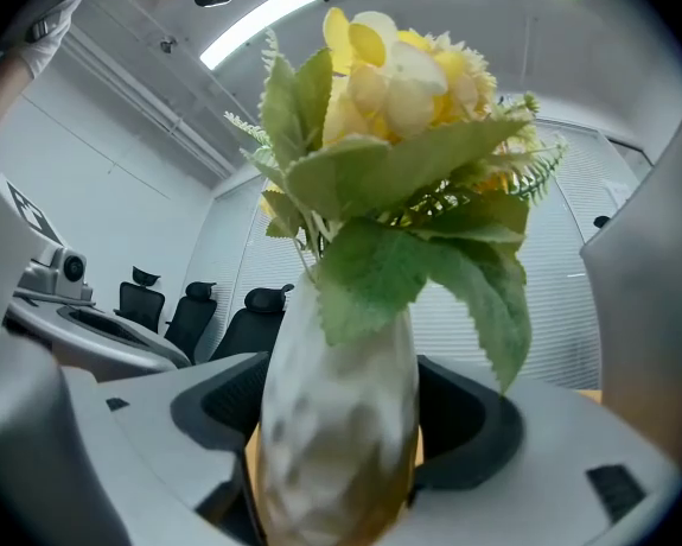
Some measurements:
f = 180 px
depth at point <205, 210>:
79 inches
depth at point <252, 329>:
31 inches
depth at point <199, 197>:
78 inches
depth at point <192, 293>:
48 inches
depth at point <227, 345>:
31 inches
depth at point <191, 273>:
63 inches
